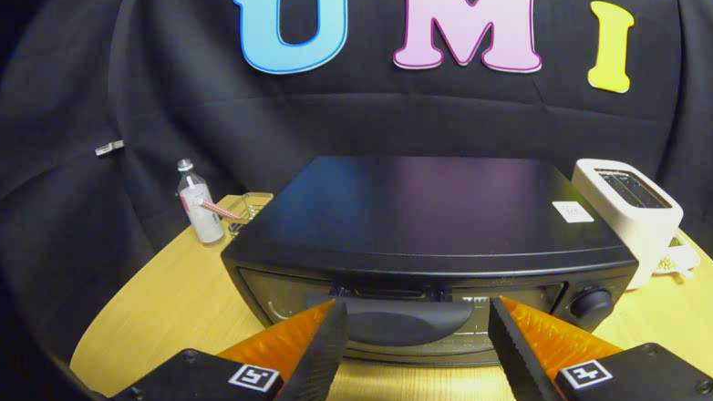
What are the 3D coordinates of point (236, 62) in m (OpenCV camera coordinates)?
(-0.331, -0.393, 0.651)

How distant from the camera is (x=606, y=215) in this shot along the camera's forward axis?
11.35 inches

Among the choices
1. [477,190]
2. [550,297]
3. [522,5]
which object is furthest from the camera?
[522,5]

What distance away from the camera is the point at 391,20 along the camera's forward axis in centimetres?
55.1

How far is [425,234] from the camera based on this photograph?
21.6 cm

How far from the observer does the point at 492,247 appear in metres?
0.191

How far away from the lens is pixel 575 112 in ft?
1.849

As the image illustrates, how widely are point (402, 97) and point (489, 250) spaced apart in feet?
1.782

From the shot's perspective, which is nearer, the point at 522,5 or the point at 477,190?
the point at 477,190

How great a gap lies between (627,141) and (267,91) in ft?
3.260

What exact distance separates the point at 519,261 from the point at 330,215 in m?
0.157

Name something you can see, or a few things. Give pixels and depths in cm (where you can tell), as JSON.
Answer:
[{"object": "clear container", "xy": [249, 207]}, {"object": "small clear bottle", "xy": [197, 201]}, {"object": "white toaster", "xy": [632, 209], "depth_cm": 24.6}, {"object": "toaster oven", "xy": [431, 245], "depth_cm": 20.4}, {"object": "round knob", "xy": [592, 302], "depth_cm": 15.8}, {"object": "small white label", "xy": [573, 212], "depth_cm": 21.1}]

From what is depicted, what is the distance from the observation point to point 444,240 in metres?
0.207

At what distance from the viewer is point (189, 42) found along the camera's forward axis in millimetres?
629

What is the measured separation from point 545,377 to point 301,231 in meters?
0.206

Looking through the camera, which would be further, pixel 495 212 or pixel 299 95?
pixel 299 95

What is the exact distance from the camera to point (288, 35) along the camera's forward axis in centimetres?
60.3

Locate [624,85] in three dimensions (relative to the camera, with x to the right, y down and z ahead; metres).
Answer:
(0.689, -0.351, 0.490)
